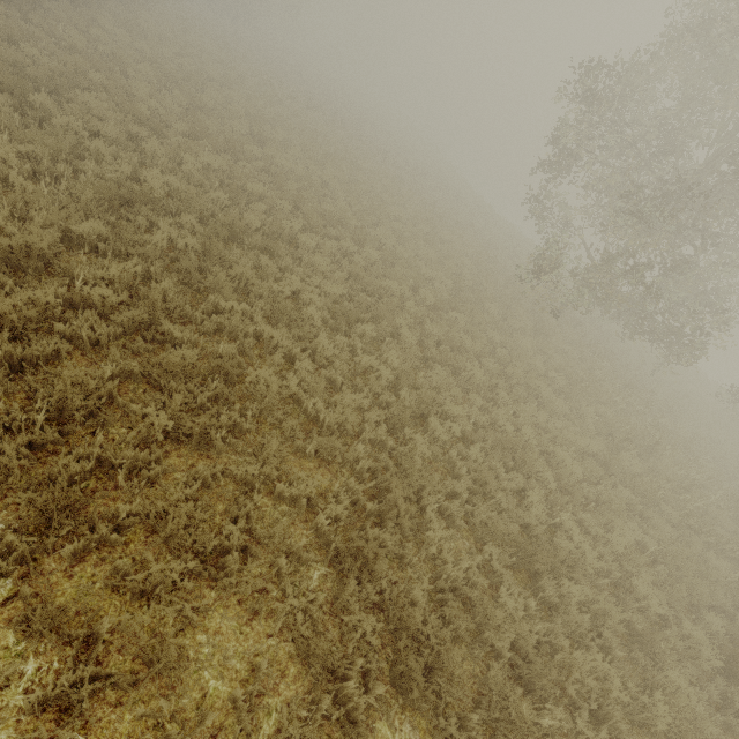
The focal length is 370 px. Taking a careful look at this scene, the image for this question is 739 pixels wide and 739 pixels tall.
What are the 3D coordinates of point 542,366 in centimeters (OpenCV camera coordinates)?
(555, -9, 1188)

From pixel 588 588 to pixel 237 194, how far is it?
11844 millimetres

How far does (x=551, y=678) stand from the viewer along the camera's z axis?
175 inches

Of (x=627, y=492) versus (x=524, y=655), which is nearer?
(x=524, y=655)

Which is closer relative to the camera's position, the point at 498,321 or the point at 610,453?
the point at 610,453

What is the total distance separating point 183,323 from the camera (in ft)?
20.6

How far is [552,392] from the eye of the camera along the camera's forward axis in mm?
11344

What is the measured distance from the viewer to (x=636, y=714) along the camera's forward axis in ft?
17.2

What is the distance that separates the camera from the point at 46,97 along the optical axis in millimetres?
8070

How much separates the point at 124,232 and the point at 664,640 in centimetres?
1157

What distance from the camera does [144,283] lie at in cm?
648

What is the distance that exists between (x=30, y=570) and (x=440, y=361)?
8079 millimetres

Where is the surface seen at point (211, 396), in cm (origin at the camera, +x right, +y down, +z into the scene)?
(-227, 39, 532)

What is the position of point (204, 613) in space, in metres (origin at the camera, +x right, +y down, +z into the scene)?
(-1.64, 2.43, 3.68)

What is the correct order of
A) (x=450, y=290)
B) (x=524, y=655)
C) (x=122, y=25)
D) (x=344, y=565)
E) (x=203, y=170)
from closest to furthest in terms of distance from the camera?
(x=344, y=565) → (x=524, y=655) → (x=203, y=170) → (x=450, y=290) → (x=122, y=25)

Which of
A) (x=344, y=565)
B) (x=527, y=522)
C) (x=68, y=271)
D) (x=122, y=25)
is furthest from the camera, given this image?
(x=122, y=25)

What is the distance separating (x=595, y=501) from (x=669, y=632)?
2.78 metres

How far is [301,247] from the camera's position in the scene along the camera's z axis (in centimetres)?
1002

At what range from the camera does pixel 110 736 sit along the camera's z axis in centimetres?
289

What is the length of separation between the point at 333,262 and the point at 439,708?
32.0ft

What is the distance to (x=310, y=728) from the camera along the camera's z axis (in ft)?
10.4

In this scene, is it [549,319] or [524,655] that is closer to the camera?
[524,655]
